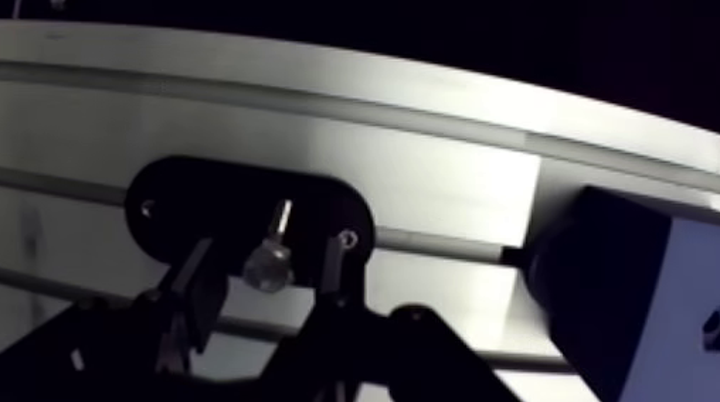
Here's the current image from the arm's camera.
Can you estimate how far the dark blue block near (665, 296) is from point (692, 242)? I need it in centimeters.
Answer:
2.0
Work out how far the dark blue block near (665, 296) is from the camera's viewpoint. I need it in centimeters.
Answer:
16.0
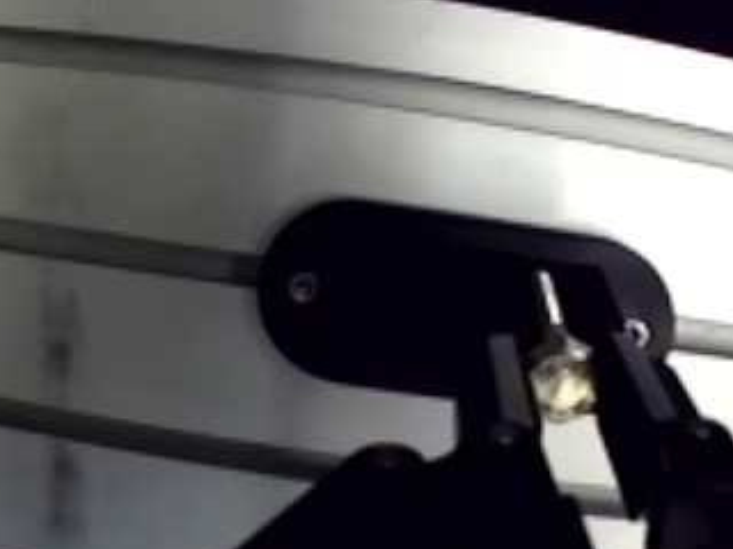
Can you estimate how far point (388, 92) is from the black oval plate near (356, 284)? I need it in centimeters.
Answer:
5.0
Work out how far the black oval plate near (356, 284) is from the camera's viewpoint. I need it in centimeters.
Answer:
20.7
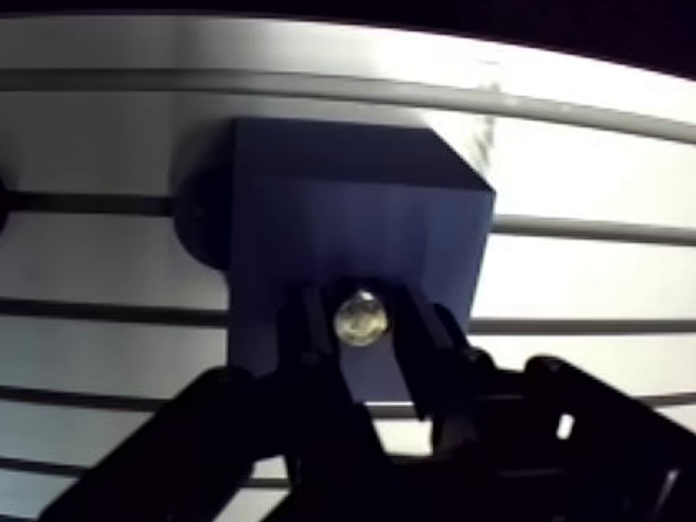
Can you estimate how far point (351, 111) is from the blue block near (356, 199)? I need it in centimeters.
Answer:
7.2
Work out how far the blue block near (356, 199) is from the camera's viewpoint. I need it in centimeters.
Answer:
17.2
